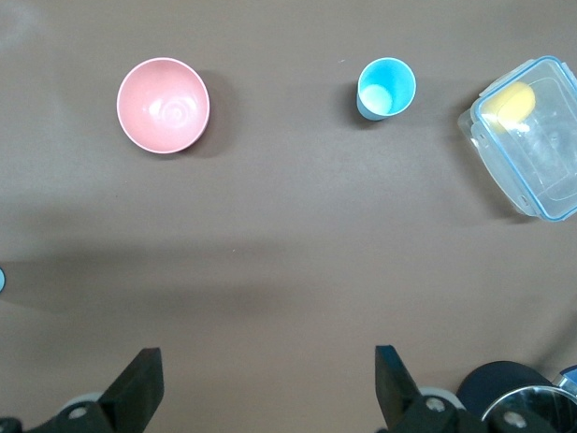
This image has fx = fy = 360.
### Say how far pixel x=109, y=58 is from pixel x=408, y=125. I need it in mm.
478

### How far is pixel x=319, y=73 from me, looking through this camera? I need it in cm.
55.8

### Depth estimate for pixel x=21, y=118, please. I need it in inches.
22.9

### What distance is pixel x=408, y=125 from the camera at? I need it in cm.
55.8

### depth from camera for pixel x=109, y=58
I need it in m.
0.569

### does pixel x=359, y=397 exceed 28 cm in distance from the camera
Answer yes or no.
Yes

